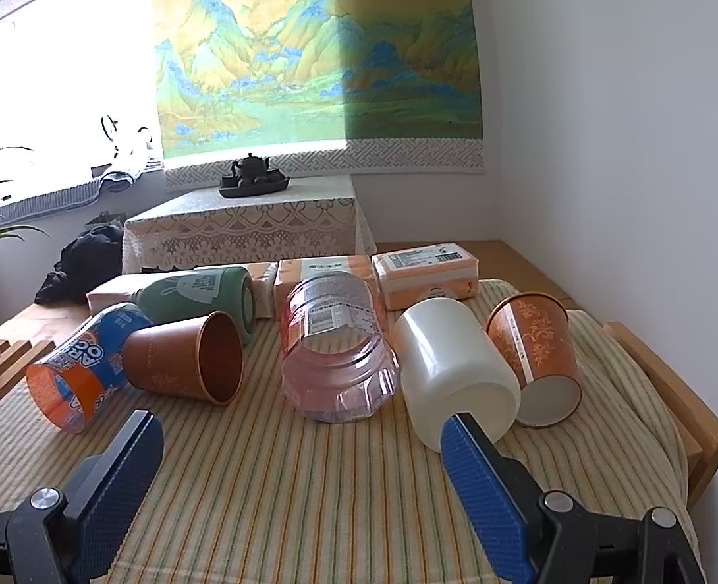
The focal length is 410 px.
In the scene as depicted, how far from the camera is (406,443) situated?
10.33 inches

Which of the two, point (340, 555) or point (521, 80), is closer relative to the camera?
point (340, 555)

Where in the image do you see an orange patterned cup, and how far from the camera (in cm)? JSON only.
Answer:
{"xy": [535, 356], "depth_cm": 25.5}

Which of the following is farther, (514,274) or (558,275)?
(514,274)

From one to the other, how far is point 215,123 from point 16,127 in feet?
4.785

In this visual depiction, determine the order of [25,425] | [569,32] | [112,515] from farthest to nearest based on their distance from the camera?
[569,32] > [25,425] > [112,515]

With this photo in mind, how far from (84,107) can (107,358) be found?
7.134 ft

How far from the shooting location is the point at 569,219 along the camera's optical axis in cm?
124.8

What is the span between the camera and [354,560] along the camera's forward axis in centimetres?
17.7

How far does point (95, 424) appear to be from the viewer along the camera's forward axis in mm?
266

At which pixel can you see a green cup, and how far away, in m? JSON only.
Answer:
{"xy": [200, 297], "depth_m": 0.354}

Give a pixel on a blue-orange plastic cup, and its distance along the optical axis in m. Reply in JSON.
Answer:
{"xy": [80, 376], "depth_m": 0.248}

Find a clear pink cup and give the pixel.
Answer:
(337, 356)

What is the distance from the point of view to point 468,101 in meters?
1.656

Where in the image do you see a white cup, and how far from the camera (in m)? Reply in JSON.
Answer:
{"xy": [453, 368], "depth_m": 0.226}

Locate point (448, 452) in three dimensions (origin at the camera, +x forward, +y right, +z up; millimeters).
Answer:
(111, 28, -46)

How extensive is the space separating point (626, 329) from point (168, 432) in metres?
0.516

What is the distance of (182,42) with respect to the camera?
1.481 metres

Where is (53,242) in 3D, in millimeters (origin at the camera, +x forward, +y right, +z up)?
(1791, -1693, 300)

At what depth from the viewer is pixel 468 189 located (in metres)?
1.812

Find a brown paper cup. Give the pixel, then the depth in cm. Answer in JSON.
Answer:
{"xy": [186, 356], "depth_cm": 27.1}

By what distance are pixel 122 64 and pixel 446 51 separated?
5.261 feet

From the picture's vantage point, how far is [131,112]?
5.615 feet
